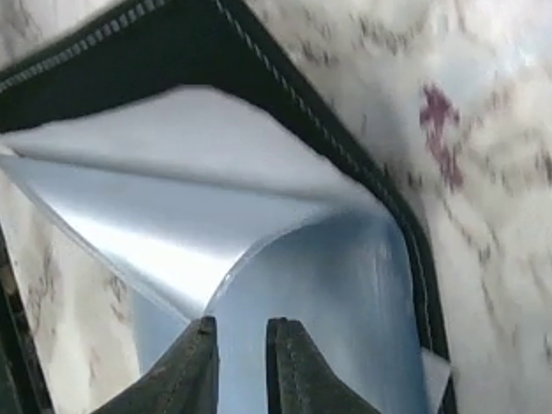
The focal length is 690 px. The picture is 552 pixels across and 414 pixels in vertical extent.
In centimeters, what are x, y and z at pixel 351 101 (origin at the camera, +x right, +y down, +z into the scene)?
(2.0, -2.7, 18.2)

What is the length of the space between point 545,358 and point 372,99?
0.075 meters

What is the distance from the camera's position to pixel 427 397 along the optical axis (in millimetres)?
170

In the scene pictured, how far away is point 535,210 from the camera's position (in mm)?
152

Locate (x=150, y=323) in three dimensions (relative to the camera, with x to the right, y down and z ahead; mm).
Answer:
(-44, 41, 239)

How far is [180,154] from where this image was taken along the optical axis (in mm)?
177

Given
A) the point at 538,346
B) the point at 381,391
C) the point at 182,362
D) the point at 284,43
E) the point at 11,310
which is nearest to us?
the point at 182,362

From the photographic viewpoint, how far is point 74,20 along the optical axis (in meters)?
0.258

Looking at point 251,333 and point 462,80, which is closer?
point 462,80

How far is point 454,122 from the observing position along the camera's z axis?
6.45 inches

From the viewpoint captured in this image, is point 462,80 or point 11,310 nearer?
point 462,80

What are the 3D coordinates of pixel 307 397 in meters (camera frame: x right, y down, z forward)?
(0.004, 0.027, 0.096)

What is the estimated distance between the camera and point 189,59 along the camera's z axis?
152 millimetres

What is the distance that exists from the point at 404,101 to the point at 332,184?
1.08 inches

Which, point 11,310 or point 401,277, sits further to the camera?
point 11,310

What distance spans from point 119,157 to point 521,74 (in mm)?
101

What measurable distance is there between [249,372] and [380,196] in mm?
71

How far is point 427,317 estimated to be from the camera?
0.171 m

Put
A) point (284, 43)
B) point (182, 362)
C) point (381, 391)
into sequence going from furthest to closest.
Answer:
point (284, 43), point (381, 391), point (182, 362)

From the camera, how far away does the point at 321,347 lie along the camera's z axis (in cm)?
18.8

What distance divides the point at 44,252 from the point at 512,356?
0.197 meters

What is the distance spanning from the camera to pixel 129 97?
0.551ft

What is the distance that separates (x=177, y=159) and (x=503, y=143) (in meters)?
0.080
